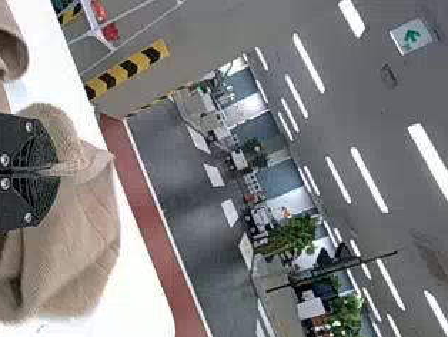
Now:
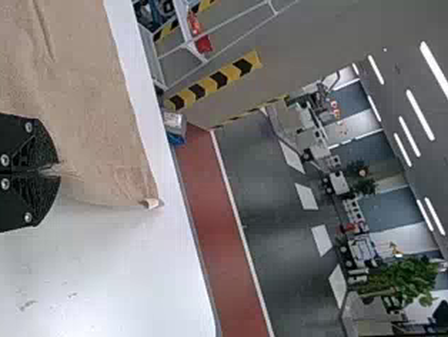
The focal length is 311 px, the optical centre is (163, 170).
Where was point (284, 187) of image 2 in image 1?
[194, 169]
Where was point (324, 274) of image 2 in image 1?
[235, 243]
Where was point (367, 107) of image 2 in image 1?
[256, 90]
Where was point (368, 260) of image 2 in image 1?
[267, 224]
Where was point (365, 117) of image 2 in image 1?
[255, 99]
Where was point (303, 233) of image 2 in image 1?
[214, 209]
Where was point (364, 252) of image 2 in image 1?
[264, 217]
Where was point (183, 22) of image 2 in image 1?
[87, 8]
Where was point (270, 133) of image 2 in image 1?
[178, 119]
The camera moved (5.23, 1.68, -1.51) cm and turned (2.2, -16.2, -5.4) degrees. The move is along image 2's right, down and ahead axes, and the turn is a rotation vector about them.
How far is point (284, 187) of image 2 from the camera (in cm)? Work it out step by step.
Same point in image 1: (194, 169)
Lens distortion: small
With the camera's turn undone = (194, 169) rotated by (-2.2, 16.2, 5.4) degrees = (287, 189)
Disparity in x = 287 - 284 = 3 px, too small to triangulate
Depth: about 529.1 cm
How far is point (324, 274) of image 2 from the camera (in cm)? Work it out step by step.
Same point in image 1: (235, 243)
Lens distortion: small
With the camera's turn undone = (235, 243) rotated by (-2.2, 16.2, 5.4) degrees = (329, 277)
Disparity in x = 329 - 324 = 5 px, too small to triangulate
Depth: about 544.8 cm
